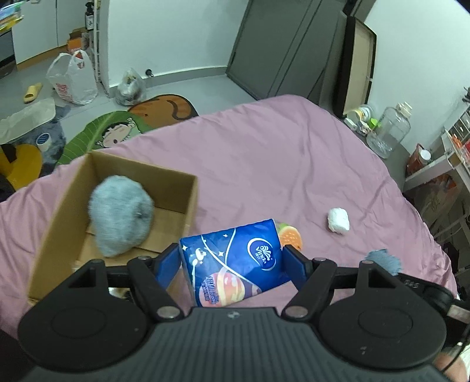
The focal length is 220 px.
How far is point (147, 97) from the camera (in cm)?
113.5
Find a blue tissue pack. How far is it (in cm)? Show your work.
Location: (235, 264)
Edges: (226, 229), (242, 300)
Span in pixels = √((242 − 226)² + (300 − 229)²) = 73 px
Physical span ≈ 4.5 cm
Depth = focal length × physical span / span in pixels = 220 × 4.5 / 73 = 13.6 cm
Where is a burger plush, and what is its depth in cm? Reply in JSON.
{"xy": [291, 238], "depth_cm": 30.8}
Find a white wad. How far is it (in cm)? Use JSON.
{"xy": [338, 220], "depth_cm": 36.3}
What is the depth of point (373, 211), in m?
0.423
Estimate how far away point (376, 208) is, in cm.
43.2
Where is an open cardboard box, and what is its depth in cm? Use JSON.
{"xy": [191, 200], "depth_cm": 23.3}
